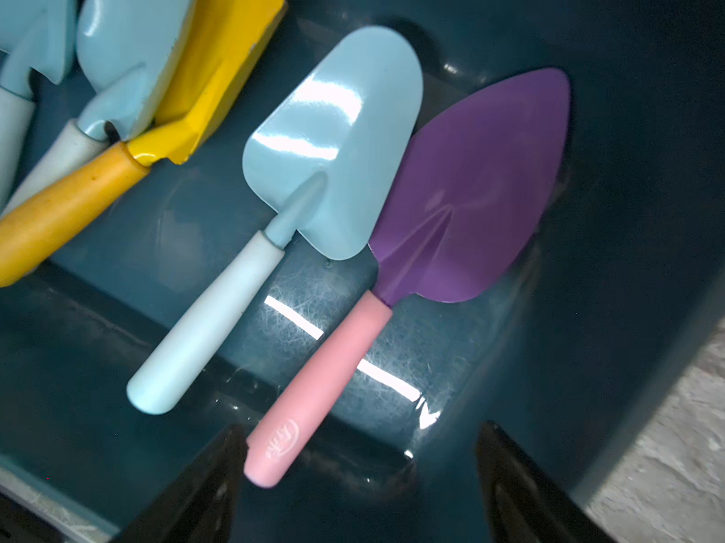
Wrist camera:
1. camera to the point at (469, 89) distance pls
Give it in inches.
5 inches.
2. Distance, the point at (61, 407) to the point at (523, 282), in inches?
10 inches.
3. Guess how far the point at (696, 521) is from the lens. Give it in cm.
16 centimeters.
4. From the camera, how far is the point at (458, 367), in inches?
6 inches.
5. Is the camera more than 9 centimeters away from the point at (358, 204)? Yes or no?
Yes.
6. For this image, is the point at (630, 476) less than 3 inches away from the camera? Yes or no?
No.
